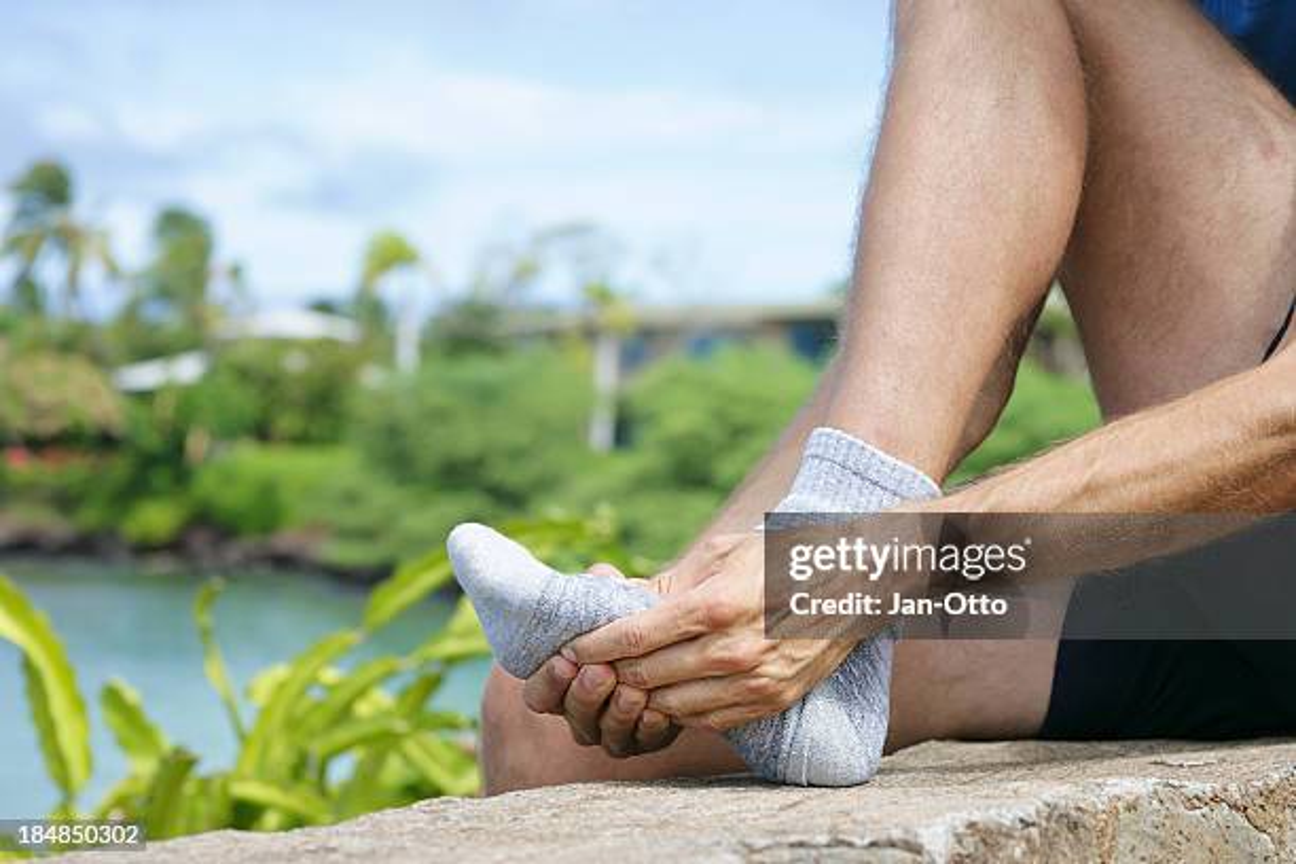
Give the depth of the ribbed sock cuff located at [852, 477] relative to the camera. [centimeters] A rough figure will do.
It's roughly 141cm from the lens.
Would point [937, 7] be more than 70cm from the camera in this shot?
yep
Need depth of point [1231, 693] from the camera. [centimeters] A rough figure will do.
Looks like 159cm.
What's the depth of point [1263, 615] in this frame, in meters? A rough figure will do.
It's roughly 1.51m from the lens.
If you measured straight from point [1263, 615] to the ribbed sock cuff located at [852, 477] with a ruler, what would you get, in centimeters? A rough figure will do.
I'd say 29cm.
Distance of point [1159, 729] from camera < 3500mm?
yep
